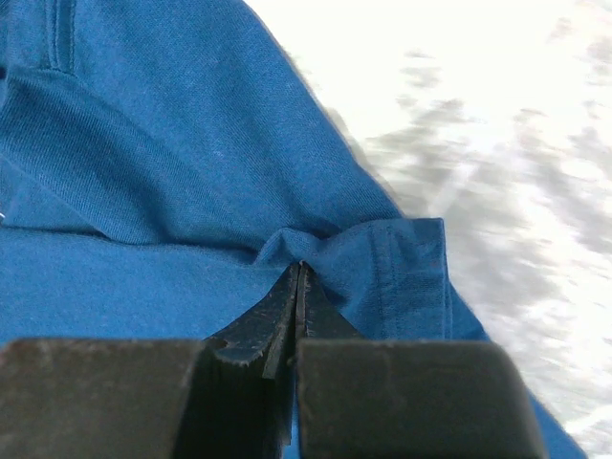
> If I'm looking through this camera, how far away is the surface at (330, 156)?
129mm
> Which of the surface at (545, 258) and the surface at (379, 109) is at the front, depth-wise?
The surface at (379, 109)
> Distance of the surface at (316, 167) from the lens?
129mm
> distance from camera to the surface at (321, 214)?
136mm
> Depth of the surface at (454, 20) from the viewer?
116mm
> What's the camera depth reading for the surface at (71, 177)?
133mm
